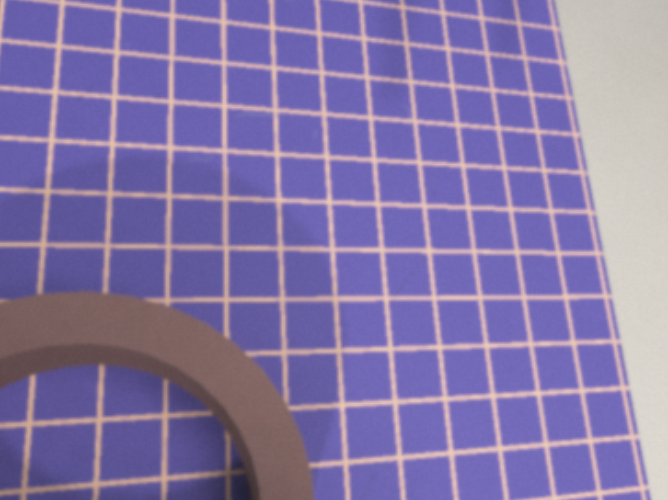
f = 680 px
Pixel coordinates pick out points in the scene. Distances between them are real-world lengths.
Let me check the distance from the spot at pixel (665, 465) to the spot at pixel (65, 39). 119.5cm
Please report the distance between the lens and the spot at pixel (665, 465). 110.8cm
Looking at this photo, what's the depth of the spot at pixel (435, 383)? 19.0cm
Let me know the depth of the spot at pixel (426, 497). 17.9cm
